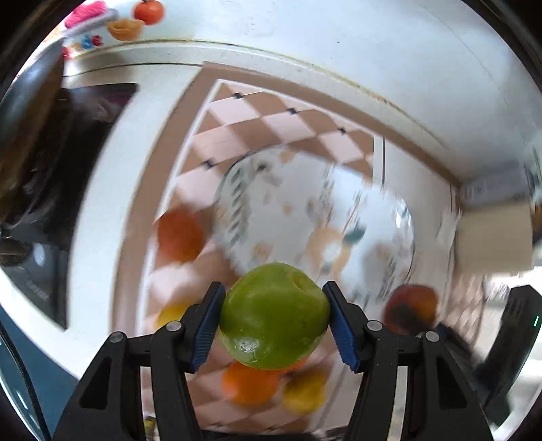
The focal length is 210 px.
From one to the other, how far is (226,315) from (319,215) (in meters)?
0.189

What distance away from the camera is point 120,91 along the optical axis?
209 millimetres

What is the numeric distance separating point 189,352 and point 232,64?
35.5cm

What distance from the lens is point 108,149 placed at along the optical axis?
206mm

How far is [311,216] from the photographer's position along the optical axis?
25.1cm

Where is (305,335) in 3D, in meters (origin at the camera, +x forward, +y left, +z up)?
(0.088, -0.015, -0.049)

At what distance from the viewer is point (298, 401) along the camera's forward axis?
20.4 cm

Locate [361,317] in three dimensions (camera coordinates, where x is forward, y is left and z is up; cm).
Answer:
(7.9, -3.9, -3.8)

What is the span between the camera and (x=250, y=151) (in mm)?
250

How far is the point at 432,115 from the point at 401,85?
0.087m

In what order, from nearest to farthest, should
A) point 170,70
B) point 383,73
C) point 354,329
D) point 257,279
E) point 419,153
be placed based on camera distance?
point 354,329 → point 257,279 → point 383,73 → point 170,70 → point 419,153

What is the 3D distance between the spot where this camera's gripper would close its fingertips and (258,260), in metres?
0.104

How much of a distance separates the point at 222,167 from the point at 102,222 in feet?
0.574

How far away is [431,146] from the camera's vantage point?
30.6cm

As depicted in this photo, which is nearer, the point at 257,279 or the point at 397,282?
the point at 257,279

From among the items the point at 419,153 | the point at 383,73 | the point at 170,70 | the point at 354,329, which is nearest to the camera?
the point at 354,329

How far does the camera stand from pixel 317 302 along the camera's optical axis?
94 mm

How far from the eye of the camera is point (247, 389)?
18.6 cm

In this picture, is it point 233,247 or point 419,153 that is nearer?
point 233,247

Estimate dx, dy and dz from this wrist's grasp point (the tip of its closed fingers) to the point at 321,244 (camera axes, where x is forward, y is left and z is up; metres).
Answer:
(0.121, -0.061, 0.017)

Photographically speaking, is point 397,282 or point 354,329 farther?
point 397,282

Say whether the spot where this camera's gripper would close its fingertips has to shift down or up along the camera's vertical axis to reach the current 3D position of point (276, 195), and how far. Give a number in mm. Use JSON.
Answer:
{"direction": "up", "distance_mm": 76}

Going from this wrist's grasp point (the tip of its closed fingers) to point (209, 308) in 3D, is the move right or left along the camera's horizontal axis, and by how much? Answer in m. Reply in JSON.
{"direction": "left", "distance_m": 0.028}

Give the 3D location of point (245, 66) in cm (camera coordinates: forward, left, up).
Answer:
(24.8, 4.2, 25.4)

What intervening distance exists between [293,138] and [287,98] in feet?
0.246

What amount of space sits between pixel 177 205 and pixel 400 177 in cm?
35.1

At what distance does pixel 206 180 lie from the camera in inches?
9.24
